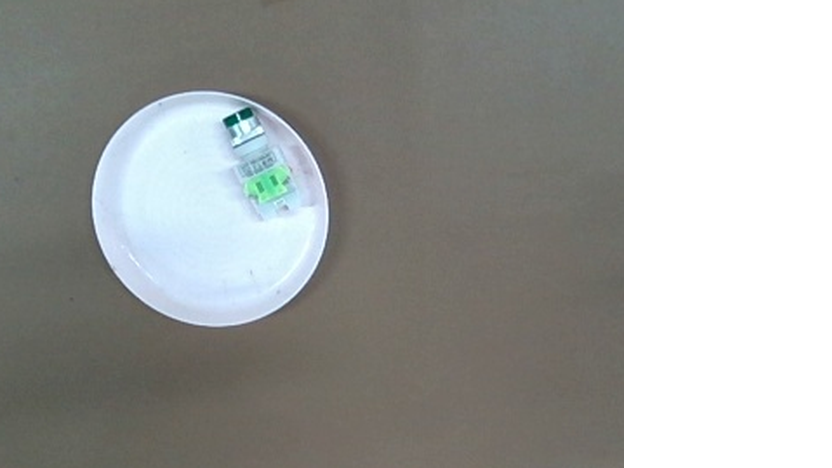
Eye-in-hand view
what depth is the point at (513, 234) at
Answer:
~21.5 inches
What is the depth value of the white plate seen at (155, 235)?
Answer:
~22.0 inches
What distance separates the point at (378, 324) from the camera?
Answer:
~22.3 inches
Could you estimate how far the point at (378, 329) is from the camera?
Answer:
~22.4 inches
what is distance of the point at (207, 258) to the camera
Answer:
~22.0 inches
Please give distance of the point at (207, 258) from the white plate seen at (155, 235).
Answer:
~1.8 inches
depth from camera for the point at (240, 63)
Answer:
~20.9 inches
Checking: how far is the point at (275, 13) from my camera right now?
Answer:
~20.6 inches
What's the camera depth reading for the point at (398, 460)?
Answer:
~23.3 inches
